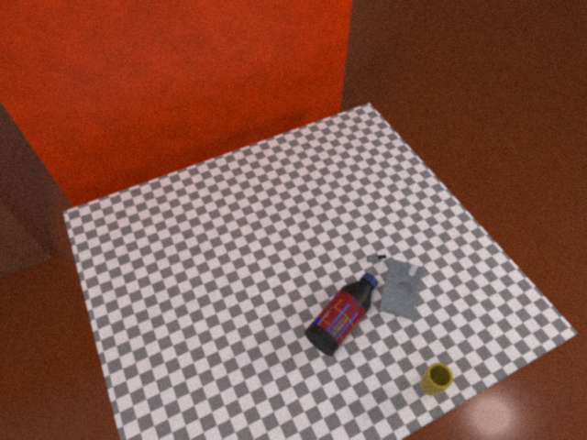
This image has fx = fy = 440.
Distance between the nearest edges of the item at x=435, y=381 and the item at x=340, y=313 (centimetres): 12 cm
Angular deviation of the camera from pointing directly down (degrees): 35°
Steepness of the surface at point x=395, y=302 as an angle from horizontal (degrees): 0°
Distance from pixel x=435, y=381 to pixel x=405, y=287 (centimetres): 16 cm
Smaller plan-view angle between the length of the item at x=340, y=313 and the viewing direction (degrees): 40°
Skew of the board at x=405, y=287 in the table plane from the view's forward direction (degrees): 19°
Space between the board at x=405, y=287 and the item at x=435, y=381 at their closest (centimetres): 9 cm
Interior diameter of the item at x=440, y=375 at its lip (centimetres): 3 cm
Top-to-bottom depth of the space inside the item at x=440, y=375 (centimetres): 5 cm
